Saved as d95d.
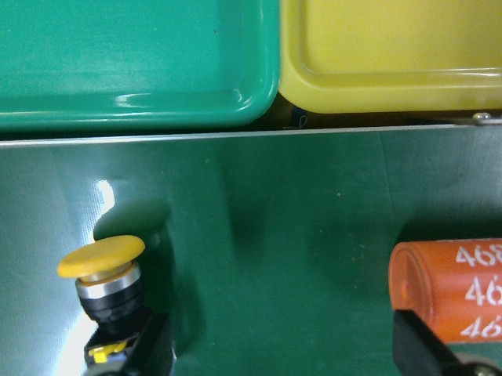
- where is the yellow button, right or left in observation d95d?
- Left
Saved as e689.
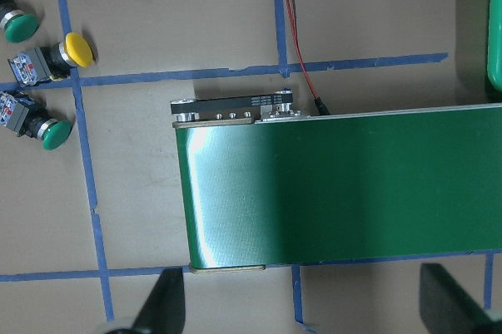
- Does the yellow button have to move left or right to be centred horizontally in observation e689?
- Right
